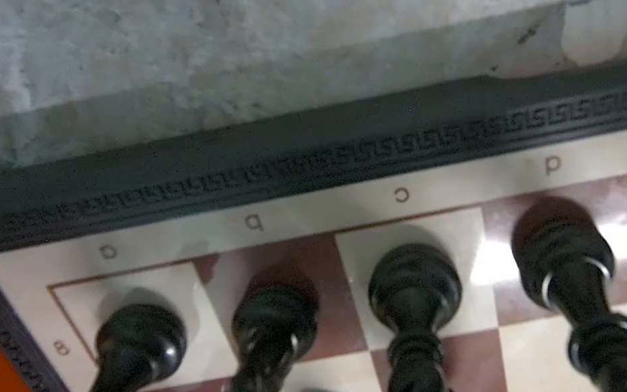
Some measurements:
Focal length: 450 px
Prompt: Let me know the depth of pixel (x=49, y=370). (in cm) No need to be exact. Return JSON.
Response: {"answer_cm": 13}

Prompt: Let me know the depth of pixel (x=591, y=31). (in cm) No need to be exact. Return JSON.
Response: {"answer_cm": 8}

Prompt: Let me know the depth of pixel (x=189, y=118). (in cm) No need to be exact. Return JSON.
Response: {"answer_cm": 11}

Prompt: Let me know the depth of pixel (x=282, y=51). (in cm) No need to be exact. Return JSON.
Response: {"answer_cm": 10}

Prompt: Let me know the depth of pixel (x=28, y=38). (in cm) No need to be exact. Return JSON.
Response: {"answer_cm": 11}

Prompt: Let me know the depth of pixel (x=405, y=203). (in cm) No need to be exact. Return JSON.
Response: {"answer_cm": 9}

